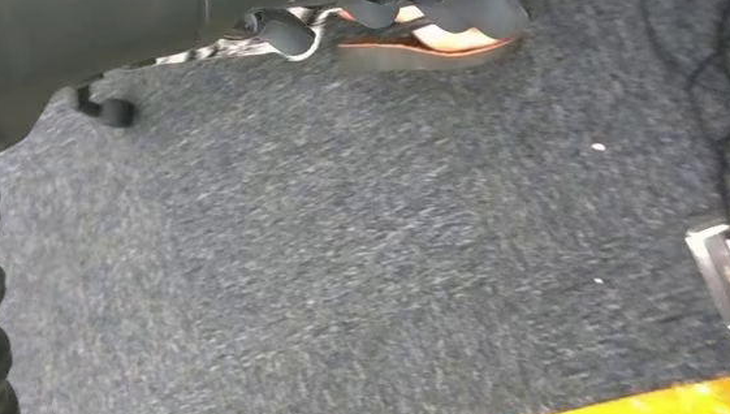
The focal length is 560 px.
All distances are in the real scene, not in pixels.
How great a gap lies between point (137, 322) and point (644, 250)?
75.2 centimetres

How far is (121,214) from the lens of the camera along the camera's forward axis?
945 millimetres

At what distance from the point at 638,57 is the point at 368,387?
0.51 metres

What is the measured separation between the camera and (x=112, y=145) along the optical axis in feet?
3.17

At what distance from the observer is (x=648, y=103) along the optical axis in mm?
599

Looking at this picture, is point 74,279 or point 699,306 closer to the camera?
point 699,306

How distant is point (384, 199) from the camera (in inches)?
28.82

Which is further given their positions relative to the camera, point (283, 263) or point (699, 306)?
point (283, 263)

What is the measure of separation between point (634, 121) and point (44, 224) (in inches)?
38.93

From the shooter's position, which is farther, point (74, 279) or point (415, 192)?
point (74, 279)

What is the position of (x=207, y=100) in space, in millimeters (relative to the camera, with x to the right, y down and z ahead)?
(-245, -166, 876)

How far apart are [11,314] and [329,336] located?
0.69 m

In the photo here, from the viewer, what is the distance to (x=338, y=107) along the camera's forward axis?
771mm

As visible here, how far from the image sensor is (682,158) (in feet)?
1.91

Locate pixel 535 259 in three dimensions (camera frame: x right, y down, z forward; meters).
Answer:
(0.197, 0.060, 0.644)

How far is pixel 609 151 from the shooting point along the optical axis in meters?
0.61

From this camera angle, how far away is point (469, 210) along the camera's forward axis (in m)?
0.68

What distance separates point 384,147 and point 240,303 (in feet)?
1.02

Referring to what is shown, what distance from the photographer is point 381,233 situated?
730 millimetres

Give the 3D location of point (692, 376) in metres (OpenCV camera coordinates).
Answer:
(0.337, 0.175, 0.569)

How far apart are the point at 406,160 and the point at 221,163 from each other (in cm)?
30.1
